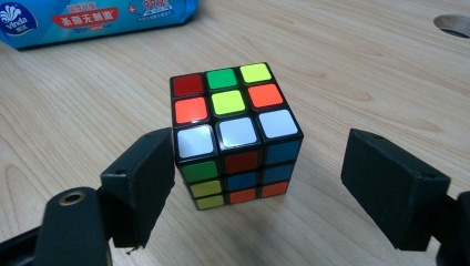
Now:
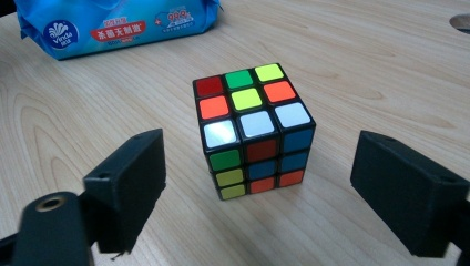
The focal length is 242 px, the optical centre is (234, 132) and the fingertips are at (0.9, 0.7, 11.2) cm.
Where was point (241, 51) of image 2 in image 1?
[224, 46]
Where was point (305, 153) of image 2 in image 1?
[290, 165]
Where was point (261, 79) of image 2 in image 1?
[246, 80]
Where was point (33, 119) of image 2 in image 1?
out of view
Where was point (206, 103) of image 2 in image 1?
[183, 105]
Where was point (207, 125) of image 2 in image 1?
[182, 131]
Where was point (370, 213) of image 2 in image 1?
[361, 224]
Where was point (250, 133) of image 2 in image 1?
[229, 142]
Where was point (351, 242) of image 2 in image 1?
[342, 257]
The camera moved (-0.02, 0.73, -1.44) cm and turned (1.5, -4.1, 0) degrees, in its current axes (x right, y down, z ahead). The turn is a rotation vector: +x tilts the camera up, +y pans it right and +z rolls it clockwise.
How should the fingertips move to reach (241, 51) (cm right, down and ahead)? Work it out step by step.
In image 1: (224, 46)
Lens distortion: small
With the camera's turn undone = (224, 46) rotated by (-1.5, 4.1, 0) degrees = (241, 53)
Disparity in y = 53 - 51 = 2 px, too small to triangulate
Depth ~ 26.2 cm
Right of the camera = (x - centre x) * depth / focal length = (241 - 234) * 26.2 / 242 = 0.8 cm
Down from the camera = (y - centre y) * depth / focal length = (51 - 132) * 26.2 / 242 = -8.8 cm
From the fingertips = (right, down, depth) - fingertips = (0.8, -8.8, 26.2) - (0.9, 0.7, 11.2) = (-0.1, -9.5, 15.0) cm
Between the fingers? no
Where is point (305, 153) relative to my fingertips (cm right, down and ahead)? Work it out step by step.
In image 1: (290, 165)
Lens distortion: small
With the camera's turn undone = (290, 165) rotated by (-1.5, 4.1, 0) degrees = (309, 172)
Disparity in y = 172 - 153 = 19 px
Pixels from centre = 172 - 132 = 40 px
Depth = (focal length * move down - pixels from centre * move ahead) / disparity = (242 * 0.73 - 40 * (-1.44)) / 19 = (176.66 - (-57.6)) / 19 = 234.26 / 19 = 12.3 cm
Right of the camera = (x - centre x) * depth / focal length = (305 - 234) * 12.3 / 242 = 3.6 cm
Down from the camera = (y - centre y) * depth / focal length = (153 - 132) * 12.3 / 242 = 1.1 cm
From the fingertips = (right, down, depth) - fingertips = (3.6, 1.1, 12.3) - (0.9, 0.7, 11.2) = (2.7, 0.4, 1.1) cm
Between the fingers? maybe
